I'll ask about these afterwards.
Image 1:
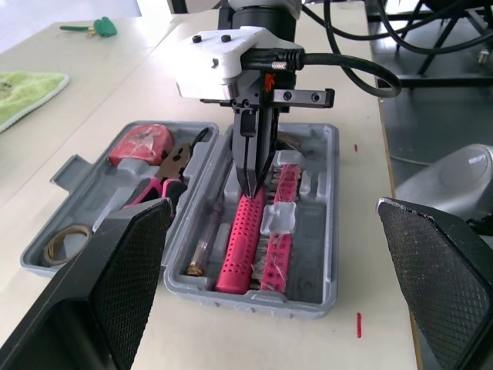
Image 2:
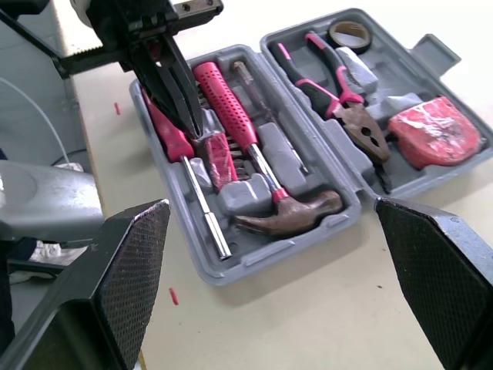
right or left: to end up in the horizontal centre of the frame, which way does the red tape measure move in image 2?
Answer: Left.
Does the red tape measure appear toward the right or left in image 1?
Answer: Left.
